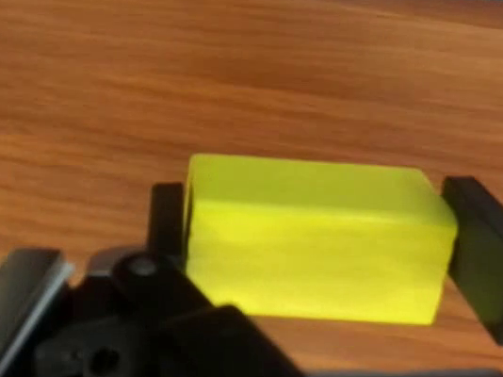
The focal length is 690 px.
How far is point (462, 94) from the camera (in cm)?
21.4
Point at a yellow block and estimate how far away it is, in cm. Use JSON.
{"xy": [318, 237], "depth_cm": 15.2}
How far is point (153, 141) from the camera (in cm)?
22.2
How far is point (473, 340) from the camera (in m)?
0.24
